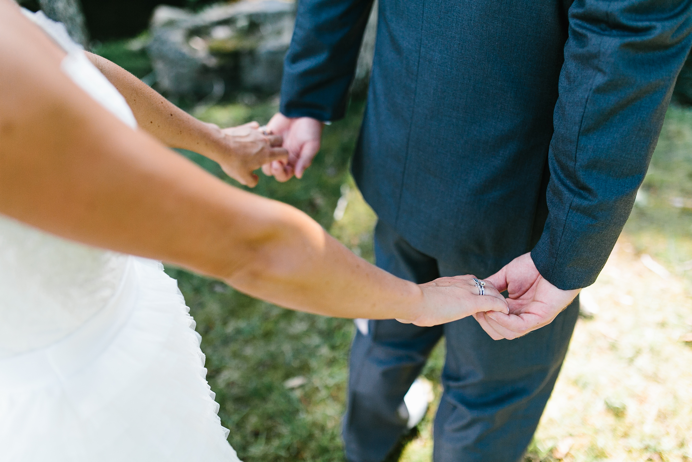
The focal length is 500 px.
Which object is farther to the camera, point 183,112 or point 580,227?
point 183,112

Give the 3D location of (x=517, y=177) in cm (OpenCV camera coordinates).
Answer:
(41, -13, 119)

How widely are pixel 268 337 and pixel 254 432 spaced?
0.47m

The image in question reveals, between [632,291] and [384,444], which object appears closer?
[384,444]

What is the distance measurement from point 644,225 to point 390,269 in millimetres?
2081

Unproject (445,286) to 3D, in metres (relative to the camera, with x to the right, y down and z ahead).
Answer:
(0.22, 0.13, 1.12)

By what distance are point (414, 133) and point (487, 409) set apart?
82cm

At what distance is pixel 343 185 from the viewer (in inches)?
128

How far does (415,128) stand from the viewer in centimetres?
126

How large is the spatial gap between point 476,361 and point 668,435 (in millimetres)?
1115

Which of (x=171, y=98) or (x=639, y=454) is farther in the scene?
(x=171, y=98)

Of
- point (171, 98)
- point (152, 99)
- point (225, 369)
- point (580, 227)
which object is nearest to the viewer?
point (580, 227)

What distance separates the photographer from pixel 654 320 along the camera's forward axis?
93.9 inches

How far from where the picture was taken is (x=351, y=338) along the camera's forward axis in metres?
2.40

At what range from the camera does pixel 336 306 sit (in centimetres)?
88

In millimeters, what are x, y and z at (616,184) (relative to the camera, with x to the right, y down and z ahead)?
(547, -94, 1005)

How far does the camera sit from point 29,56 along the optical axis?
2.03 ft

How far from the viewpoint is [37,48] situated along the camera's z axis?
0.64 m

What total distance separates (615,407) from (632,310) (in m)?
0.61

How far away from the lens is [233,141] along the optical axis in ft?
5.12

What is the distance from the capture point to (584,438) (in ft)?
6.41

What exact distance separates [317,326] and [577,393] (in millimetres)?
1195

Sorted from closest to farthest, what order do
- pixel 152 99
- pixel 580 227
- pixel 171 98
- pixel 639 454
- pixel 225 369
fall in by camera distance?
pixel 580 227 → pixel 152 99 → pixel 639 454 → pixel 225 369 → pixel 171 98
